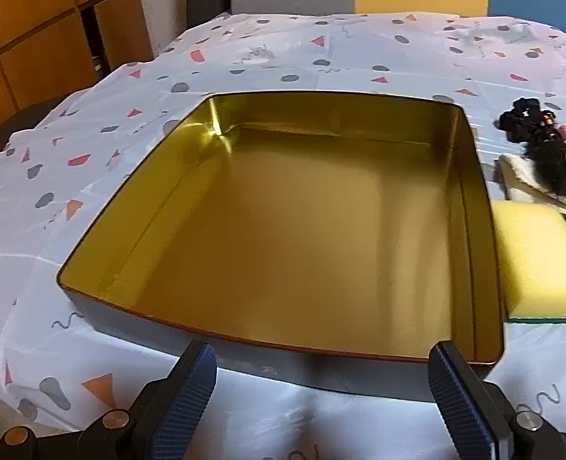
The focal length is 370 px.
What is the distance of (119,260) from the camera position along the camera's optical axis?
28.3 centimetres

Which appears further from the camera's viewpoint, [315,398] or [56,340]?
[56,340]

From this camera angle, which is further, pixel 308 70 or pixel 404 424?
pixel 308 70

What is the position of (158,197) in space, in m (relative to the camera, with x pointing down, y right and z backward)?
(-0.031, -0.117, -0.333)

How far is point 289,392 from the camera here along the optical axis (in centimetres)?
20.6

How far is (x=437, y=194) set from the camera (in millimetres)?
308

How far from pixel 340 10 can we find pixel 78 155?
0.82m

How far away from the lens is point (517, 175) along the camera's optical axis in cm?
28.9

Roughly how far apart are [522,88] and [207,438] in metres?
0.65

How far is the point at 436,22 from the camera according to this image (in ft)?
2.62

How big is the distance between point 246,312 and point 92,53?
1.26 metres

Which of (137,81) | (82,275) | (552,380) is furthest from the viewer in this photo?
(137,81)

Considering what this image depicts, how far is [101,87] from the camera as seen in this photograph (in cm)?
63.4

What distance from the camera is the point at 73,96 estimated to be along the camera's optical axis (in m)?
0.67

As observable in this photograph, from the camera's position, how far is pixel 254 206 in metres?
0.32

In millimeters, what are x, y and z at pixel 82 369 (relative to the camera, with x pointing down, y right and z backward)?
(97, -147, -225)

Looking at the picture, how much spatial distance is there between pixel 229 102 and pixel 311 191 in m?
0.16
